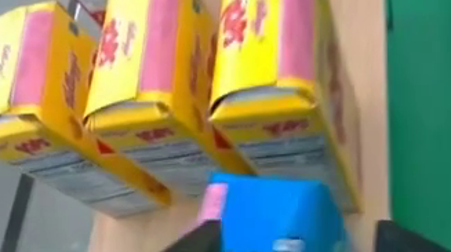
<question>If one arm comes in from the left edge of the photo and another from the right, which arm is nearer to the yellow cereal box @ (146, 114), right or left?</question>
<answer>left</answer>
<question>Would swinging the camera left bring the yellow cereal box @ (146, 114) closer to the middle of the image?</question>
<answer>yes</answer>
